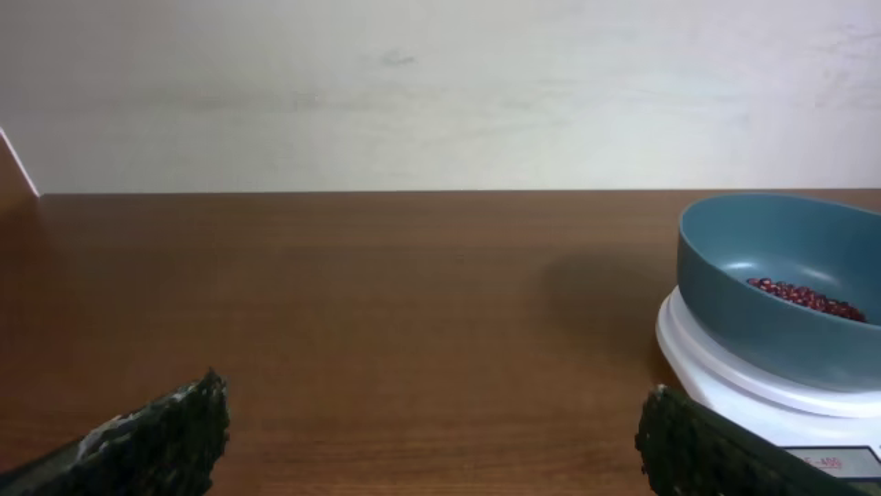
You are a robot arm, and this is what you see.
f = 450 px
The approach-axis offset between the TCP and the scale at pixel [818, 422] is 12.2 centimetres.
To bring the tool in line with the bowl at pixel [796, 240], nudge it right.
Counting only the direction the gripper points, the bowl at pixel [796, 240] is ahead of the jaw tips by 25.0 centimetres.
From the wrist cam's viewpoint, getting the tool on the scale at pixel [818, 422] means going down.
To line the gripper up with the scale at pixel [818, 422], it needs to move 22.7 centimetres to the right.
